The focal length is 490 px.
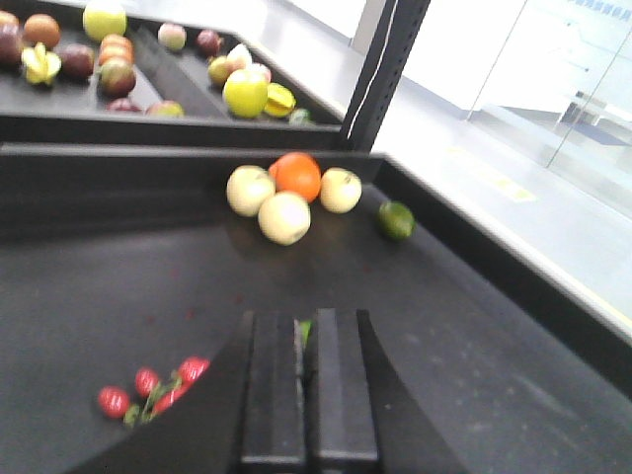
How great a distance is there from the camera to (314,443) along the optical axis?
78 mm

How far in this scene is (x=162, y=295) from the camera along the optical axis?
62.0cm

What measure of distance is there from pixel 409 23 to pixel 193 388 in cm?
95.8

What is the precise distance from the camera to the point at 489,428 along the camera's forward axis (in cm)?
59.0

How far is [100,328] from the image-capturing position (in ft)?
1.799

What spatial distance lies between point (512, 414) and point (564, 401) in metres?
0.105

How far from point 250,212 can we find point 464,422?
44.1 centimetres

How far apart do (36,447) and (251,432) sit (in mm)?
439

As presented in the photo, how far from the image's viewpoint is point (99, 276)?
0.616 m

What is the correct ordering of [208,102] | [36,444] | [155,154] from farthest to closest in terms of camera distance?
[208,102], [155,154], [36,444]

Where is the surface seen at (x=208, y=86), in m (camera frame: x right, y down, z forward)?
(-0.253, -0.343, 1.299)

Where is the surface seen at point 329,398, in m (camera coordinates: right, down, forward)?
(0.005, 0.033, 0.087)

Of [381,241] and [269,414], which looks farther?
[381,241]

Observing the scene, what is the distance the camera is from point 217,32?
1.585 metres

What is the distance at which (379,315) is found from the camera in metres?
0.711

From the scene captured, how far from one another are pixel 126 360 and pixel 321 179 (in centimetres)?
58.9

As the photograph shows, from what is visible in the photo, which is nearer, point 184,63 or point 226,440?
point 226,440

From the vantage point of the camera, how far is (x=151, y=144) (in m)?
0.891

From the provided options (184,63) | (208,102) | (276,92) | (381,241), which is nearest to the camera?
(381,241)

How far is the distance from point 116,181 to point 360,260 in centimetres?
41.8

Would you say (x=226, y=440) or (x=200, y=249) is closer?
(x=226, y=440)

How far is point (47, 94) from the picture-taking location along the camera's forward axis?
985mm

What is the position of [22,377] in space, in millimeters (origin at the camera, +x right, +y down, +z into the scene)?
(-271, 157, 471)
